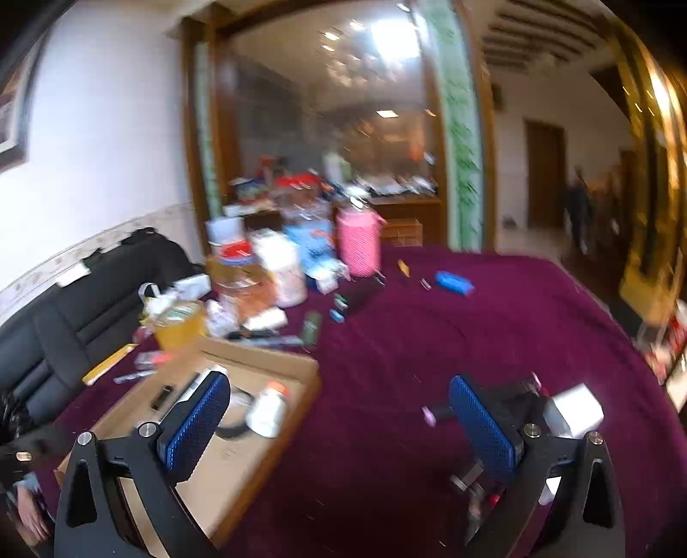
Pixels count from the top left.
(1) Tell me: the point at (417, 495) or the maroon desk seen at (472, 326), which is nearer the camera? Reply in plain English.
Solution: Looks like the point at (417, 495).
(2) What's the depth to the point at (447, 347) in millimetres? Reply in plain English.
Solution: 329 millimetres.
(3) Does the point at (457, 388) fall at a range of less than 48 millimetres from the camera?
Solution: No
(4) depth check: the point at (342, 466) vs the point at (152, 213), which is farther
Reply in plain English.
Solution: Farther: the point at (152, 213)
